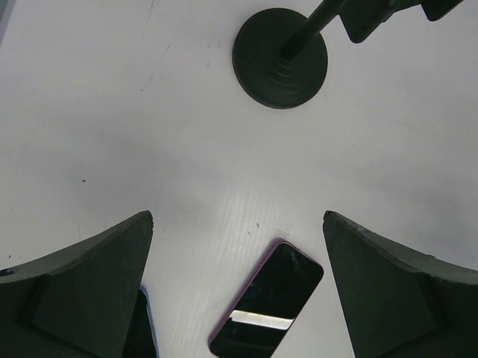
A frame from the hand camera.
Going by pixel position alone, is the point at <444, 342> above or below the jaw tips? In the image, the point at <444, 342> is below the jaw tips.
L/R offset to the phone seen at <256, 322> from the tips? I'd say 19 mm right.
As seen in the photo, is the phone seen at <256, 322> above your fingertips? No.
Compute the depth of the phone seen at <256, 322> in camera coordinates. Somewhere near 324 mm.
